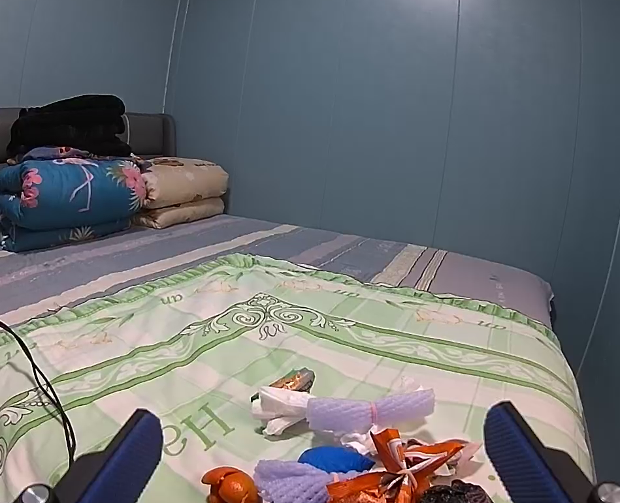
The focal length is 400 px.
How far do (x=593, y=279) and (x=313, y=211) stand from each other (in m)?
1.439

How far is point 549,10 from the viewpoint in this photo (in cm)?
138.0

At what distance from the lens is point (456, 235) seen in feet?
5.856

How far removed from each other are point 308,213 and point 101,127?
1136mm

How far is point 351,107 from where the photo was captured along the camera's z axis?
1932 millimetres

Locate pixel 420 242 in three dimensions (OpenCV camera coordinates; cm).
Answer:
(52.5, -4.9, 187.4)

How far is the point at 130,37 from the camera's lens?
2.117 meters

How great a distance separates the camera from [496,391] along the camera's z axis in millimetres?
534

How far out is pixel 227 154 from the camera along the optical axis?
2325 mm

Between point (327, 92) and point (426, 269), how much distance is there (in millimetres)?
1096

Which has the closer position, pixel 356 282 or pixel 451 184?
pixel 356 282

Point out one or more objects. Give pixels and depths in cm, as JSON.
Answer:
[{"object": "orange foil wrapper", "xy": [387, 496], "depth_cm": 28.9}, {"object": "orange peel", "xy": [231, 494], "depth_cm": 30.5}, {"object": "green quilt", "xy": [295, 330], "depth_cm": 75.4}]

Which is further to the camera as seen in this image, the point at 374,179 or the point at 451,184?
the point at 374,179

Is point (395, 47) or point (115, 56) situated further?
point (115, 56)

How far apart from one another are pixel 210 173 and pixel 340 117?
0.754m

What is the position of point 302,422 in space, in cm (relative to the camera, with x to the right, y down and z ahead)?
(-1.0, 21.4, 47.2)

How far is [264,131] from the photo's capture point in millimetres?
2182

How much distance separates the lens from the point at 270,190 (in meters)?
2.221
